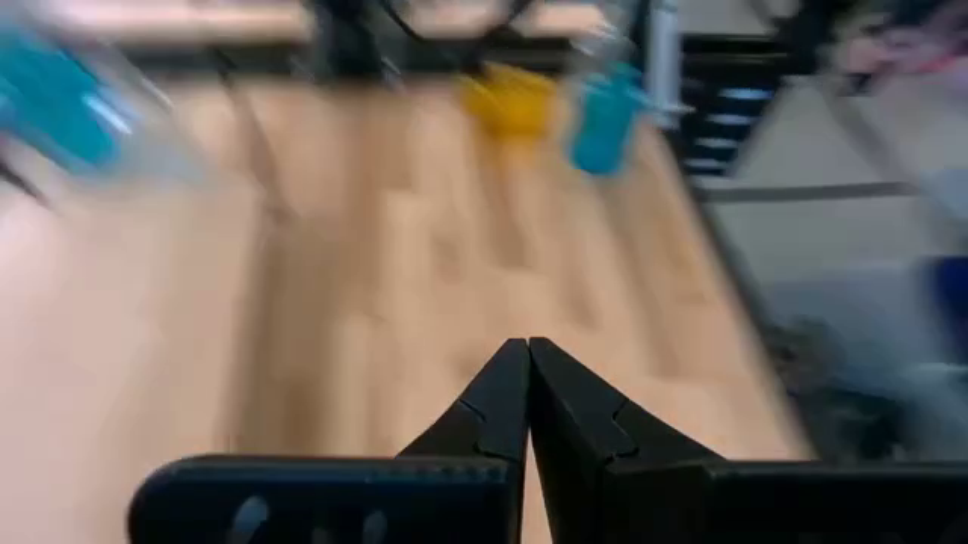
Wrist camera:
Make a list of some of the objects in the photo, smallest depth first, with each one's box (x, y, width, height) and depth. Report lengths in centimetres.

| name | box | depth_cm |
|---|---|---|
| turquoise plastic package | [0, 5, 204, 179] | 46.2 |
| turquoise plastic package | [570, 65, 79, 110] | 49.6 |
| yellow plastic object | [460, 63, 95, 75] | 53.8 |

